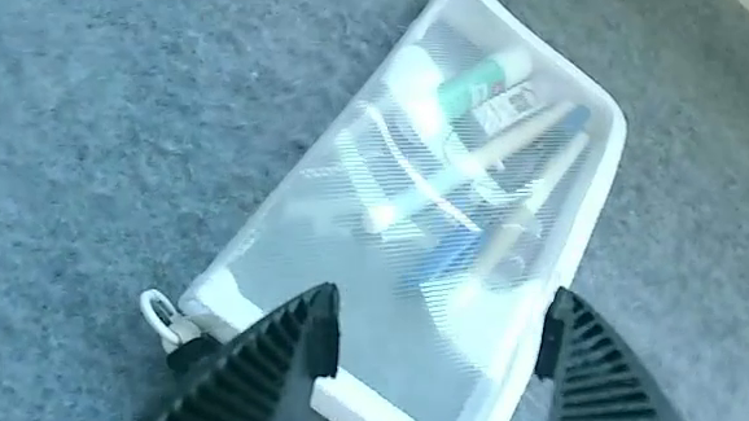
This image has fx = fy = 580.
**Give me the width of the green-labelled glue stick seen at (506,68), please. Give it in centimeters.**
About 1.9cm.

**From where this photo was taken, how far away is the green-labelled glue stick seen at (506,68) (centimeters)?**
About 30.1cm.

